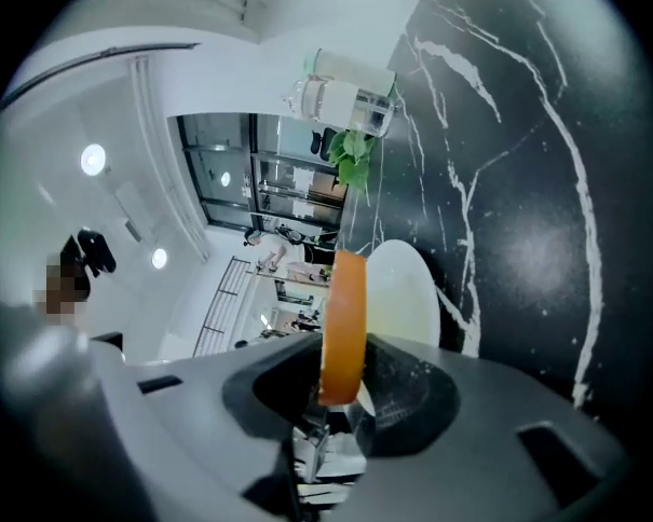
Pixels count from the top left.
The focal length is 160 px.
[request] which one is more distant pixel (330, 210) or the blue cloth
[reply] No blue cloth in view, so I can't say.
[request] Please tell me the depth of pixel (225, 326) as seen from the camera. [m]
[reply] 4.18 m
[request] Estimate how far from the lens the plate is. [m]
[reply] 0.12 m
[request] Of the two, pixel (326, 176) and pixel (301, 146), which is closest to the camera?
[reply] pixel (301, 146)
